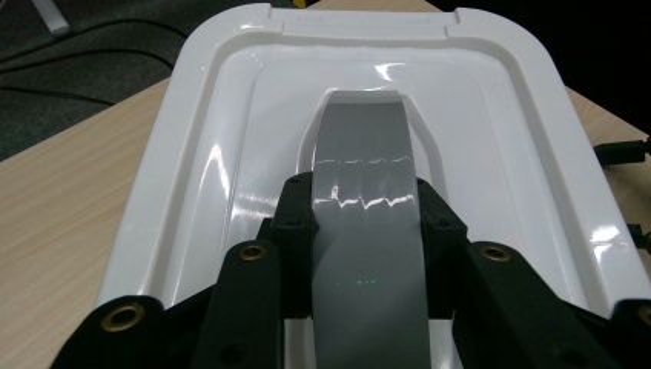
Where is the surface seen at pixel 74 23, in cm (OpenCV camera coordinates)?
(-104.1, -66.7, 137.0)

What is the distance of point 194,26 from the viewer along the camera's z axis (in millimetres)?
1408

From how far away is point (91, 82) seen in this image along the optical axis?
4.007ft

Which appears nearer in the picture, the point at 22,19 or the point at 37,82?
the point at 37,82

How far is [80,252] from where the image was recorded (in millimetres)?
274

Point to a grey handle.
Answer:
(364,202)

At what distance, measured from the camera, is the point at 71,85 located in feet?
3.960

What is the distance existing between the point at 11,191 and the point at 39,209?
3.6 centimetres

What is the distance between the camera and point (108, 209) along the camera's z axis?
29.4cm

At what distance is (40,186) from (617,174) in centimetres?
56.1

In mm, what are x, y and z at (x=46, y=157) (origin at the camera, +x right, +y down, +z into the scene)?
(-268, -26, 317)

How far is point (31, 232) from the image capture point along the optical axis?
280mm

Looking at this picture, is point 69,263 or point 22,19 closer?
point 69,263

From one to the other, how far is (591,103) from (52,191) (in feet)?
1.853

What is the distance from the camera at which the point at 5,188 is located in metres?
0.299

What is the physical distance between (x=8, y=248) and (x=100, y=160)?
9.9cm

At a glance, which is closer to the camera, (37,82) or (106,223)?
(106,223)

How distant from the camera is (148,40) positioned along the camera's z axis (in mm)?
1352
